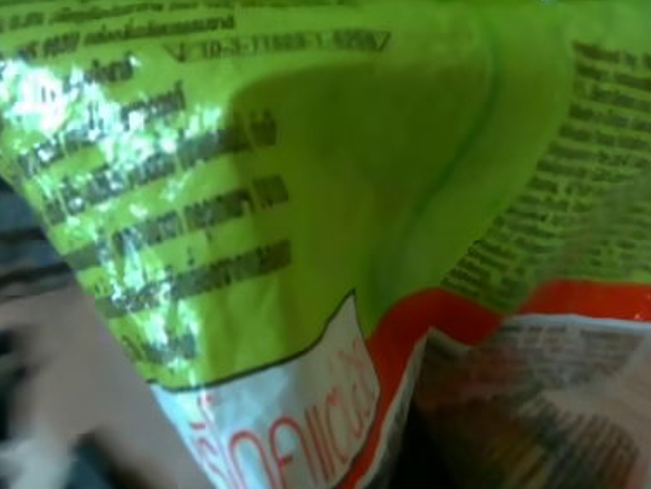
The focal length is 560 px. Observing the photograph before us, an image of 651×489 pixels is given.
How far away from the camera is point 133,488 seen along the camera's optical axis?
50.0cm

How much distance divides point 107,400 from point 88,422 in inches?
1.67

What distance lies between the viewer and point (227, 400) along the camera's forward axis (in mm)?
58

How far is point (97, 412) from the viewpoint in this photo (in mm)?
523

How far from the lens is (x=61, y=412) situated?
563 mm

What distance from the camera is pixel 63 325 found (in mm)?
550

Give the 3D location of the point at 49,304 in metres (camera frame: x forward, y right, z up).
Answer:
(0.563, -0.265, -0.057)

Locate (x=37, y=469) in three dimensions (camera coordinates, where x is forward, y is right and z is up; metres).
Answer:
(0.597, -0.290, -0.226)

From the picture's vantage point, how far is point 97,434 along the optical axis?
526mm

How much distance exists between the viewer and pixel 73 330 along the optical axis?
53.7 centimetres

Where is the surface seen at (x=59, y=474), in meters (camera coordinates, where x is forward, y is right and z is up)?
(0.571, -0.256, -0.222)

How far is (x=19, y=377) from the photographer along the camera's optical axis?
11.02 inches

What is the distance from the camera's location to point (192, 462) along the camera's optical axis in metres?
0.452
